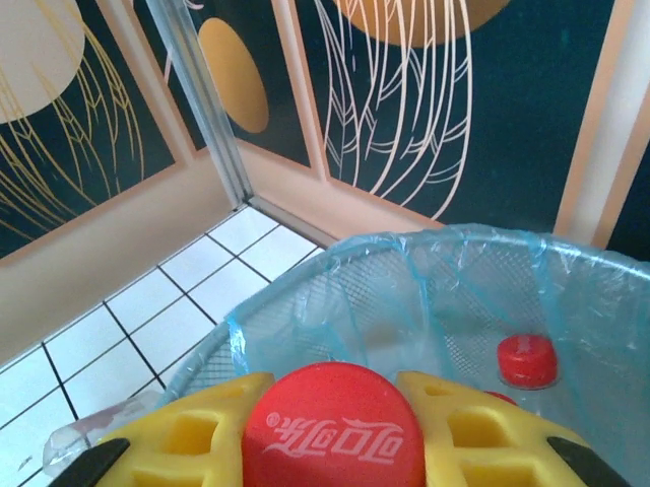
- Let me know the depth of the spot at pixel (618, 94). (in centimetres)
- 26.7 centimetres.
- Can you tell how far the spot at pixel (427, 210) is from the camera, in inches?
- 18.7 inches.
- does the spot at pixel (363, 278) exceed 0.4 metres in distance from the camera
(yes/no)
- No.
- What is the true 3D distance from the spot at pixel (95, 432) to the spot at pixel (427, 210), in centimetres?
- 44.8 centimetres.
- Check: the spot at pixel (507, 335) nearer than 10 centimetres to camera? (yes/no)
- No.
